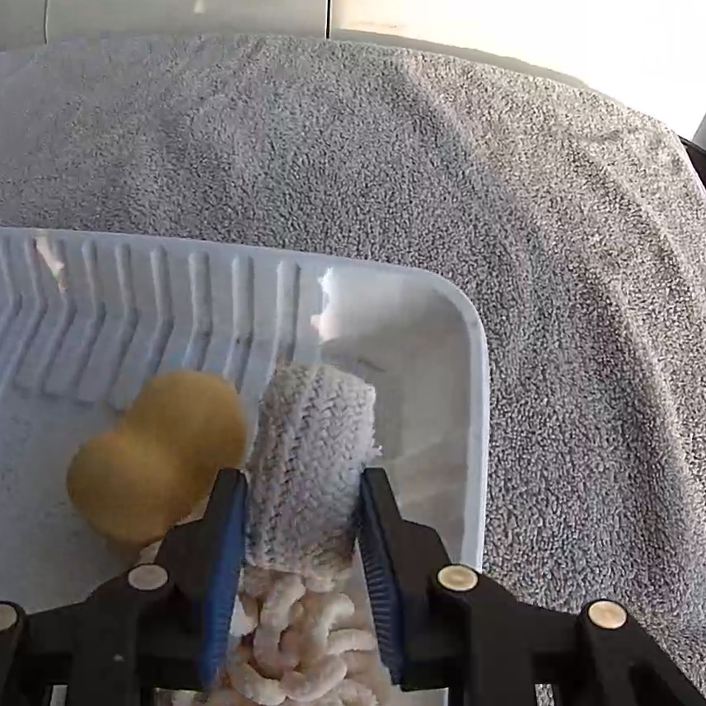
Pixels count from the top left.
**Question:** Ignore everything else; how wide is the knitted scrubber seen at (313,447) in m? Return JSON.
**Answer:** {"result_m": 0.026}

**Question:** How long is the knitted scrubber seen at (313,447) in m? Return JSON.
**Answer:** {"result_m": 0.052}

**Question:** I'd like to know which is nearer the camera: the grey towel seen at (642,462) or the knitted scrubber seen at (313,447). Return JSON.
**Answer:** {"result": "knitted scrubber"}

